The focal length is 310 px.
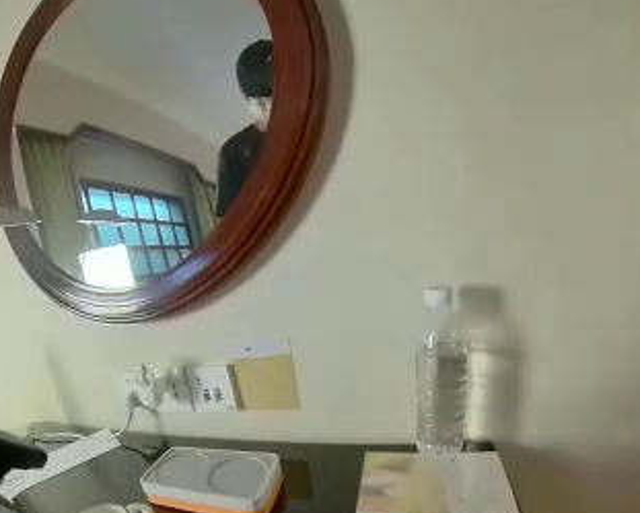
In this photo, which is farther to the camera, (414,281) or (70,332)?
(70,332)

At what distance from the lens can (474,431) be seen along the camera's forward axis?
16.38 inches

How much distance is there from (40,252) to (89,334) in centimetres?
23.4

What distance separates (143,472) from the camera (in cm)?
35.7

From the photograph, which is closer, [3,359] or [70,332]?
[70,332]

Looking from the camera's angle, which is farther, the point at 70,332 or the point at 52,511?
the point at 70,332

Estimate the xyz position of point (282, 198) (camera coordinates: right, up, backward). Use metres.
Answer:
(-0.046, 0.077, -0.433)

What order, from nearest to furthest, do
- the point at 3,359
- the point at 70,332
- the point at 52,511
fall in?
1. the point at 52,511
2. the point at 70,332
3. the point at 3,359

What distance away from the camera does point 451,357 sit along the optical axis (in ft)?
1.24

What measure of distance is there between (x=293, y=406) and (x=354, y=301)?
19.0 cm

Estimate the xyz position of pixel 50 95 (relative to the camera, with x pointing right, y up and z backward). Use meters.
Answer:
(-0.524, 0.409, -0.524)

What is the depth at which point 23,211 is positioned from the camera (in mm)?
404

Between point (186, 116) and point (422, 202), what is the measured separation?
1.178 ft

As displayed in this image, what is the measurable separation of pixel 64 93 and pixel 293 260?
59.3cm

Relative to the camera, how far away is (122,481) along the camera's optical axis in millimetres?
328

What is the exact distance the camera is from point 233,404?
46.8cm

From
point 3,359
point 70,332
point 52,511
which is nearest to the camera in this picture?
point 52,511

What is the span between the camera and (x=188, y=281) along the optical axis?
45.5 cm

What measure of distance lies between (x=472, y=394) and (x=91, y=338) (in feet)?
2.33

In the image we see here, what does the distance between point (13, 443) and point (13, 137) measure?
775mm

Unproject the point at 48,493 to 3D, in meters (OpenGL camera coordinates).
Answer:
(-0.426, -0.369, -0.268)

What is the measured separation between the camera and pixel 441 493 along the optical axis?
29.3 centimetres

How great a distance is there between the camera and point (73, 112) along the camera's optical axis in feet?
1.68
